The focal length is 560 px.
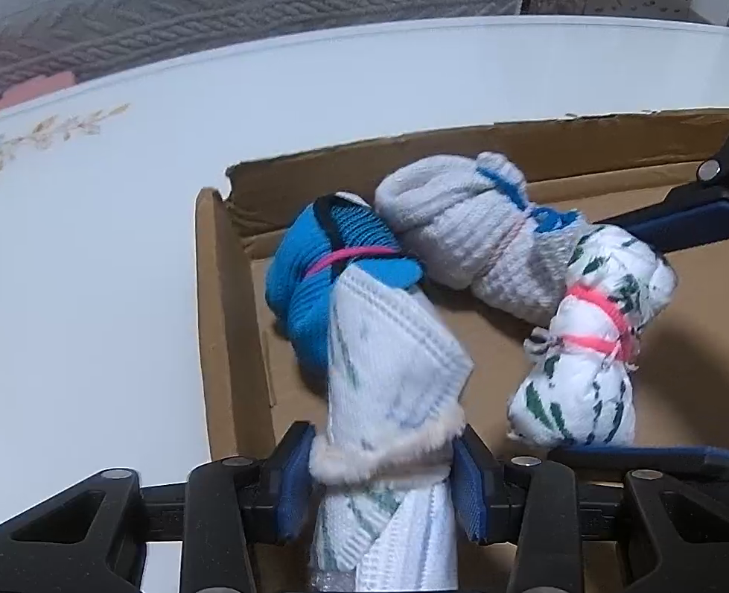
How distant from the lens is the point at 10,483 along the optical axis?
191 mm

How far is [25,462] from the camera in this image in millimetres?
197

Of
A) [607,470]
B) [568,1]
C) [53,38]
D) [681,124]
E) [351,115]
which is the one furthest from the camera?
[568,1]

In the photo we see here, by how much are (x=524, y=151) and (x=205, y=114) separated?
20.4cm

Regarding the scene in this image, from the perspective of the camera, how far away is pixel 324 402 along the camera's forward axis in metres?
0.206

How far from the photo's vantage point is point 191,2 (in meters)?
0.901

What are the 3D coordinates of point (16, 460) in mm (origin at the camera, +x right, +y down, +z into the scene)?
(-149, 68, 197)

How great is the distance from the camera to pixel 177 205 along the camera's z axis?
285 millimetres

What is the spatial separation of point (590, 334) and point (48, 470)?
0.680 ft

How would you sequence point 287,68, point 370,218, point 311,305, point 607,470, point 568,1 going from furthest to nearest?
point 568,1 > point 287,68 > point 370,218 > point 311,305 > point 607,470

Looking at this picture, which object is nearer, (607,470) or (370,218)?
(607,470)

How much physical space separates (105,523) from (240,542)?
0.023 metres

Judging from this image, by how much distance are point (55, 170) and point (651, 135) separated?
35.4 centimetres

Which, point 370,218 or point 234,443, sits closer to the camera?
point 234,443

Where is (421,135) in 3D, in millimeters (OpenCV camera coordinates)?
(24, -69, 233)

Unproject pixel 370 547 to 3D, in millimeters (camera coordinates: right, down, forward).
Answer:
(1, 62, 129)

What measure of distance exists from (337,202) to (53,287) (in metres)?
0.158

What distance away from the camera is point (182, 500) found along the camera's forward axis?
10.6 cm

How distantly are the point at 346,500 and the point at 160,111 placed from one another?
30.3cm

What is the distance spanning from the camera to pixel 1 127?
360mm

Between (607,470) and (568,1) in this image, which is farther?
(568,1)

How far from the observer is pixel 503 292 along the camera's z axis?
0.677 feet

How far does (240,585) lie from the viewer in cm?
6.7
